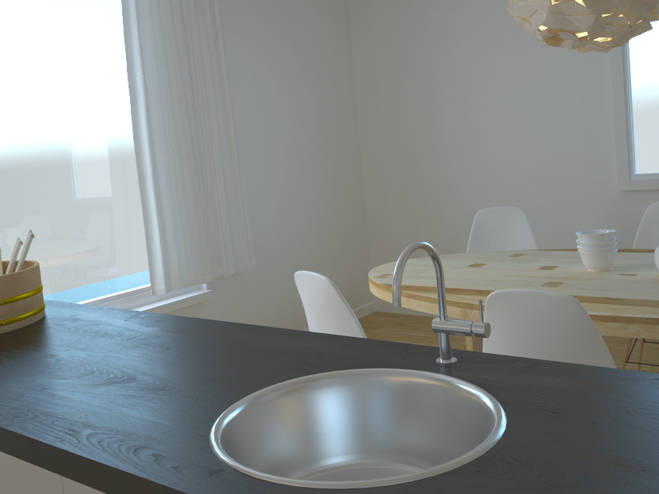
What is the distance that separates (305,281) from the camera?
2484mm

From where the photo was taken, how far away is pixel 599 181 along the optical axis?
4.38m

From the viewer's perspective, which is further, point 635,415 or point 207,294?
point 207,294

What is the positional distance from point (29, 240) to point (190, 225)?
6.30 feet

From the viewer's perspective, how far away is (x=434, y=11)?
4.83m

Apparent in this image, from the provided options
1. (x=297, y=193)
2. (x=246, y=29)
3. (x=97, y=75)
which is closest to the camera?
(x=97, y=75)

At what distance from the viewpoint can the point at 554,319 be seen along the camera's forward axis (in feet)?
6.15

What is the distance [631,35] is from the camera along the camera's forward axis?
2.56 m

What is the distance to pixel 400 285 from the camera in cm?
108

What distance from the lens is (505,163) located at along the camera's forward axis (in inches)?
186

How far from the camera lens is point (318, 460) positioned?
3.82 feet

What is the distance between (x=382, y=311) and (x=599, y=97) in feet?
7.38

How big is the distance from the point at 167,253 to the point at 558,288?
211 cm

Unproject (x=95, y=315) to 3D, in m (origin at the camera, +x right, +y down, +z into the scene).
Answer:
(-0.60, 0.17, 1.81)

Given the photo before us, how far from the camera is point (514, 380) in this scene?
109cm

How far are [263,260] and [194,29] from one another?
1.51 meters

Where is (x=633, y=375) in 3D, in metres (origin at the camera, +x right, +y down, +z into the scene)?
(0.45, 0.19, 1.07)

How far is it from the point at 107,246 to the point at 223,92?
116 cm

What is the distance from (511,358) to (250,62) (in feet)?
11.8

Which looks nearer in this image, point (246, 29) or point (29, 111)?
point (29, 111)

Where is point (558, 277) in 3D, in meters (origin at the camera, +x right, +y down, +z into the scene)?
(0.90, 0.12, 2.83)

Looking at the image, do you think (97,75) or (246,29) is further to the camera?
(246,29)

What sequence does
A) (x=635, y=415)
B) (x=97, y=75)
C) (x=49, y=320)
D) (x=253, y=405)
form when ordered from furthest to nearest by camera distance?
(x=97, y=75)
(x=49, y=320)
(x=253, y=405)
(x=635, y=415)
